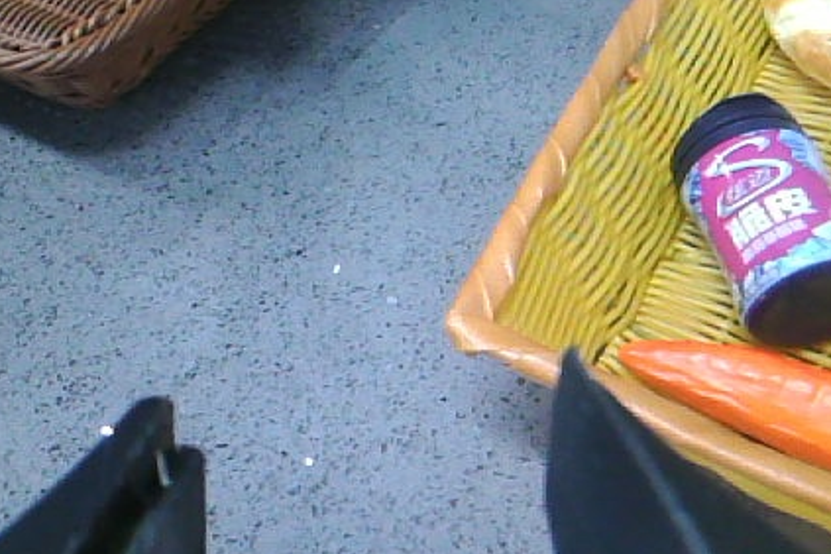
[request] After a horizontal flip of this photo, the gripper would be on which side of the dark jar: right or left?
[reply] right
[request] To slide the dark jar toward the centre of the photo, which side of it should you push on, right or left?
[reply] right
